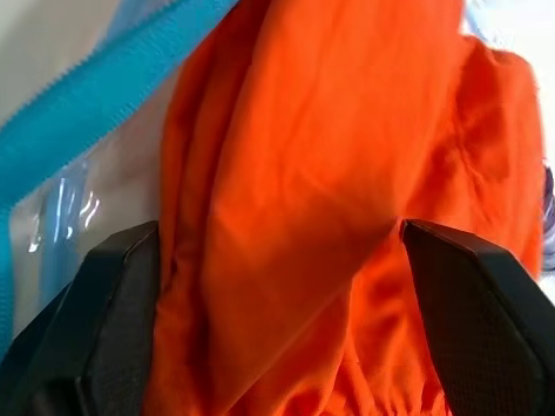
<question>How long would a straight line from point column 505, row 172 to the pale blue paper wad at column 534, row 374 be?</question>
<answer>The camera can't see the pale blue paper wad from here.</answer>
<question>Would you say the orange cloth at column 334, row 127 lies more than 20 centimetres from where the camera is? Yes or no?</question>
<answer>no</answer>
